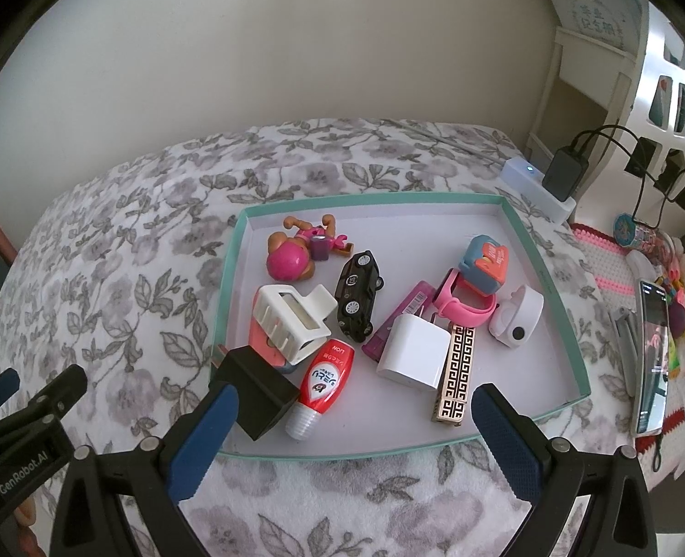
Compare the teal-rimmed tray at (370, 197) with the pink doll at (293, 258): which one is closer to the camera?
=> the pink doll
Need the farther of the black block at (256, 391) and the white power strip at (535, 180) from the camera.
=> the white power strip
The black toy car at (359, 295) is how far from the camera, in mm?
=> approximately 209 millimeters
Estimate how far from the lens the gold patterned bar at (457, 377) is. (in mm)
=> approximately 183 millimeters
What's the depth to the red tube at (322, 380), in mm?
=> approximately 184 millimeters
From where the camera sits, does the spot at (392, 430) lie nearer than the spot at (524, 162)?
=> yep
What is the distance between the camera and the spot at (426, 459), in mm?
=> approximately 166 millimeters
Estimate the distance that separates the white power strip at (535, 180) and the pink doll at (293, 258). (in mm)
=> approximately 339 millimeters
